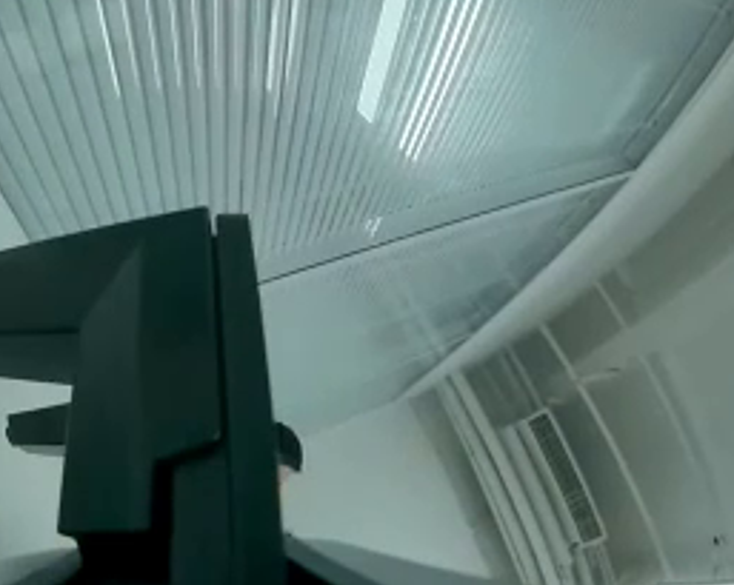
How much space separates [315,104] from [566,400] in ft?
9.396

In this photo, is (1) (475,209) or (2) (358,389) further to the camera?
(2) (358,389)

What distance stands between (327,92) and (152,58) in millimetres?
229

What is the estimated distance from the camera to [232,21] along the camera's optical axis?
15.14 inches

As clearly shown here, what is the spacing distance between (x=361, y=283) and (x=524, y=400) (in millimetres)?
2354

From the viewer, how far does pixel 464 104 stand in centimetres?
70.5

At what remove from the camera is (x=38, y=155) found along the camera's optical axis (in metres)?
0.361

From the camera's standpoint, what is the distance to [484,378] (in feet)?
10.387

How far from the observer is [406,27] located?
516mm

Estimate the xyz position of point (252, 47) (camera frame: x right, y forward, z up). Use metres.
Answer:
(-0.102, 0.422, 0.262)

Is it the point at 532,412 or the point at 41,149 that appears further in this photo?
the point at 532,412

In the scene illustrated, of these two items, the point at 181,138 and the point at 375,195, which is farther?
the point at 375,195

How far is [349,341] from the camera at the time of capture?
1.393 m

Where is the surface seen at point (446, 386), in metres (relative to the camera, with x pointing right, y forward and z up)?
(0.540, 2.972, -0.609)

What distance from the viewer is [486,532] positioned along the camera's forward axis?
9.484 ft

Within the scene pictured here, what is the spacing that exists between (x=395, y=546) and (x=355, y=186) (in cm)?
256.6

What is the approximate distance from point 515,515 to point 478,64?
2.714 meters

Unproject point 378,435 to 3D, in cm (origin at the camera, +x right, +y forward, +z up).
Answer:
(10.8, 289.9, -94.1)

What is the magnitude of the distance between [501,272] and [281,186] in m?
1.099

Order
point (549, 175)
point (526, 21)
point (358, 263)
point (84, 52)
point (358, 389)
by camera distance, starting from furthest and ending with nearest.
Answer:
1. point (358, 389)
2. point (549, 175)
3. point (358, 263)
4. point (526, 21)
5. point (84, 52)

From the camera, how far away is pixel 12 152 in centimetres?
33.8

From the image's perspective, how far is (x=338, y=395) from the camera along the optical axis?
202.4 cm

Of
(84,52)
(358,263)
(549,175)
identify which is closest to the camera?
(84,52)
